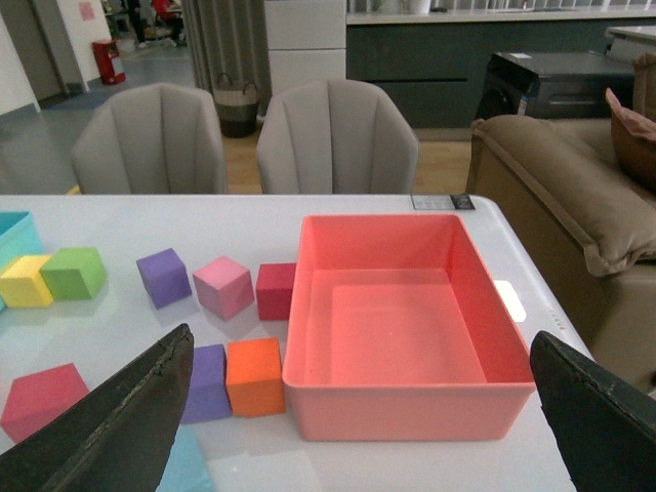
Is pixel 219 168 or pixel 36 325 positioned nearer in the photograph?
pixel 36 325

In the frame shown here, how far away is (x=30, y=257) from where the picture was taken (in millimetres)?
622

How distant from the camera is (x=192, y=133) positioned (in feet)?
3.740

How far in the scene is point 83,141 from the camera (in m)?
1.145

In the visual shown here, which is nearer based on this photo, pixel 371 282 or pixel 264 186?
pixel 371 282

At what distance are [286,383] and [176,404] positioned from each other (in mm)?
298

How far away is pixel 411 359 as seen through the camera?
521mm

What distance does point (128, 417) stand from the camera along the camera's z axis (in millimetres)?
72

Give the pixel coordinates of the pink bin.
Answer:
(395, 411)

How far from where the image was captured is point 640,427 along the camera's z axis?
0.224ft

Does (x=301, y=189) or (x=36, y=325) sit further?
(x=301, y=189)

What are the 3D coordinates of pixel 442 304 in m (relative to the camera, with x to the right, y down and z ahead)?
(0.169, 0.080, 0.607)

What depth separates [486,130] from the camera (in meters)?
1.634

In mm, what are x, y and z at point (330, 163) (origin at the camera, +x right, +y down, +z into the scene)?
(6, -258, 1204)

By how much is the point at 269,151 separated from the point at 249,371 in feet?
2.504

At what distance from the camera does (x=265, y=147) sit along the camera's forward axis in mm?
1084

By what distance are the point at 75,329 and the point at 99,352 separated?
69 millimetres

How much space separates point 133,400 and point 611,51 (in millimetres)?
2592
